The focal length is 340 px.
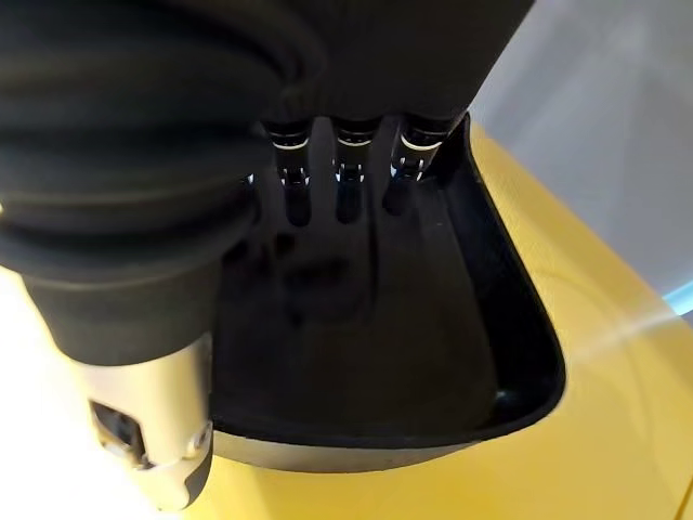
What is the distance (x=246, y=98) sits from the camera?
0.053 metres

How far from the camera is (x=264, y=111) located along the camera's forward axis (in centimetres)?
5.9

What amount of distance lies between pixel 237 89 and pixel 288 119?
4.3 cm

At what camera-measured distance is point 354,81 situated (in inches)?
3.04

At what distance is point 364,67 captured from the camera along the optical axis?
73 mm

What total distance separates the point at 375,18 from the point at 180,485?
11.1 centimetres

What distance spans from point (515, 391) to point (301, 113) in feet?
0.476

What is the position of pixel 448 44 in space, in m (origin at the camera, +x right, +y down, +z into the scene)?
(0.024, -0.047, 0.070)

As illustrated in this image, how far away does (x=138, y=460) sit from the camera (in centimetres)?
7.5

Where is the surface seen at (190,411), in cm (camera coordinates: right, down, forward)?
(-3.1, 3.0, 7.6)

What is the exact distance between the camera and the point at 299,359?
15.6 cm

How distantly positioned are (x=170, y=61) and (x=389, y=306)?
151 millimetres

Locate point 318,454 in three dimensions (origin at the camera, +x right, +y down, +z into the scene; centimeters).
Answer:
(-0.3, 5.5, 10.7)

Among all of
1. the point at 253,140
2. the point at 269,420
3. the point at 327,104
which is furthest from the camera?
the point at 269,420

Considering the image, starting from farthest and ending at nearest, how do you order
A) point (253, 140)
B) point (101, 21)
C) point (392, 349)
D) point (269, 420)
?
point (392, 349)
point (269, 420)
point (253, 140)
point (101, 21)

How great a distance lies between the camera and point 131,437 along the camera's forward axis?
72mm

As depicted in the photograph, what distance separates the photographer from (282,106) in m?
0.083

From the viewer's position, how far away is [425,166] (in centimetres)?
14.1

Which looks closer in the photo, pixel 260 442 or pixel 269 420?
pixel 260 442

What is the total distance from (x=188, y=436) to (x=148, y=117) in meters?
0.068

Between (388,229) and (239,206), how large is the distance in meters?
0.145

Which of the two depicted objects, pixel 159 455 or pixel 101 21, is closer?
pixel 101 21
